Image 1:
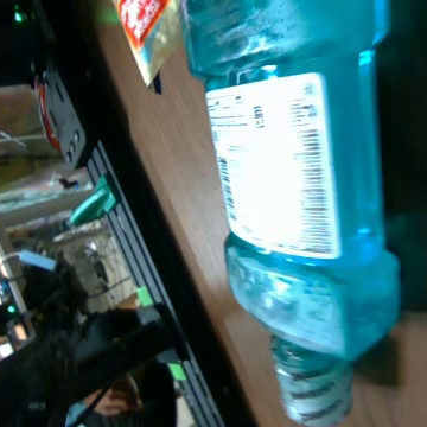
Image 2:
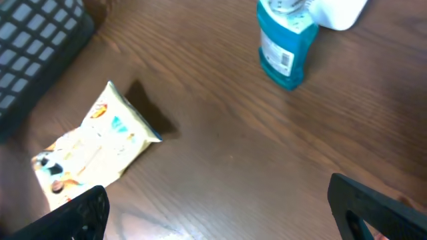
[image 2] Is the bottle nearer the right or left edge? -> Right.
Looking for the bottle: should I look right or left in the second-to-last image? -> Right.
